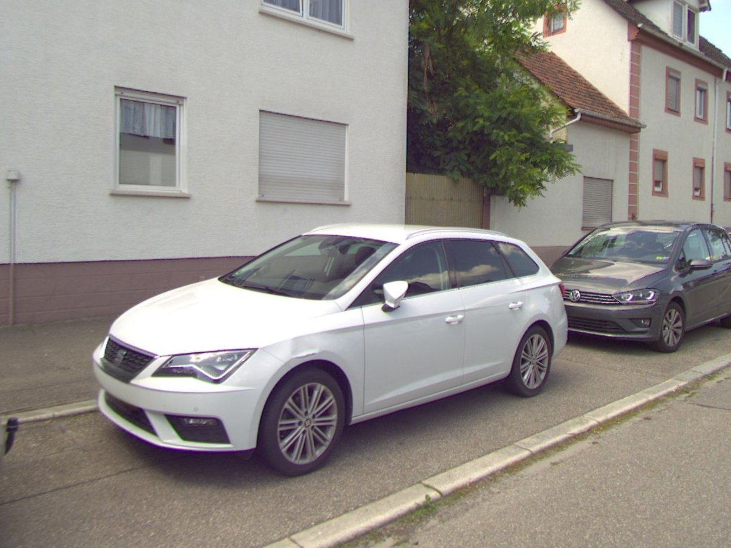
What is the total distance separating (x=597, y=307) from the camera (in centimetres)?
745

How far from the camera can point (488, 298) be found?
5.03 m

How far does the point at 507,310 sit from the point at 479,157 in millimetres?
9067

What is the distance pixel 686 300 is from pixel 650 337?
0.92 meters

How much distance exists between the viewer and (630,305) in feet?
24.2

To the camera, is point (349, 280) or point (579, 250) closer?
point (349, 280)

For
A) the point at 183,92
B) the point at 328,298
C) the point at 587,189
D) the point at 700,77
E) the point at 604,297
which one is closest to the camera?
the point at 328,298

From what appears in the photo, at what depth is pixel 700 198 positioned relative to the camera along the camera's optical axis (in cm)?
2240

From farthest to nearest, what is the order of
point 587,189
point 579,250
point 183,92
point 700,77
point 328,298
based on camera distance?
point 700,77, point 587,189, point 579,250, point 183,92, point 328,298

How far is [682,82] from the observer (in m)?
21.0

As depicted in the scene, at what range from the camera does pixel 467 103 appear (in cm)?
1407

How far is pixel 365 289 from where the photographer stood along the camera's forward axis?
4.15 metres

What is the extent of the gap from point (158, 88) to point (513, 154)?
718 centimetres

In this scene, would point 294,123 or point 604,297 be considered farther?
point 294,123

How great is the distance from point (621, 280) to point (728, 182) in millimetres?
20038

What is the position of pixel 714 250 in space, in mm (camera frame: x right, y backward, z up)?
(4857, -8903, 336)

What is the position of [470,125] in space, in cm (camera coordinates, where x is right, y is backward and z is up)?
(222, -1306, 307)

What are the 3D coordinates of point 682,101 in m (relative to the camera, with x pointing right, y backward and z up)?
(10.64, -21.08, 5.63)

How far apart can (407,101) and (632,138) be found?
9743 millimetres

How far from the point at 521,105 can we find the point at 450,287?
8.68 m

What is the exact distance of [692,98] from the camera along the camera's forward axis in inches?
851

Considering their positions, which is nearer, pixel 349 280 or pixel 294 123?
pixel 349 280

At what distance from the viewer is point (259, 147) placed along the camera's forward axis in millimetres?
9637
